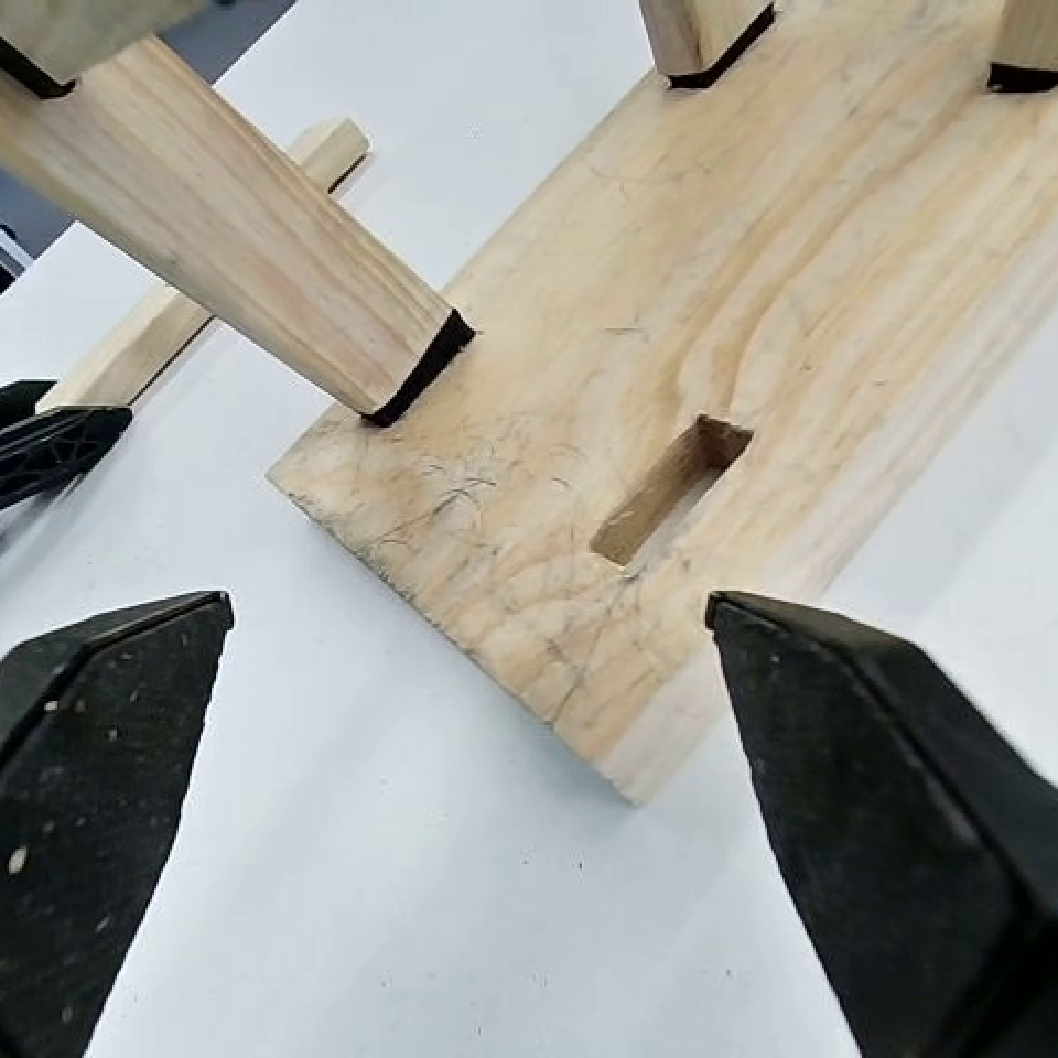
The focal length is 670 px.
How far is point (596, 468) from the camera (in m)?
0.14
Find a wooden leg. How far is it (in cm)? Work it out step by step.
Pixel: (142, 153)
Opposite edges: (85, 223), (191, 70)
Span in pixels = √((191 - 85)² + (223 - 70)²) = 186 px
Real span ≈ 3.7 cm
Distance = focal length · real span / span in pixels = 670 · 3.7 / 186 = 13.3 cm
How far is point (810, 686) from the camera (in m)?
0.07
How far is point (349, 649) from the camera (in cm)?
18.1
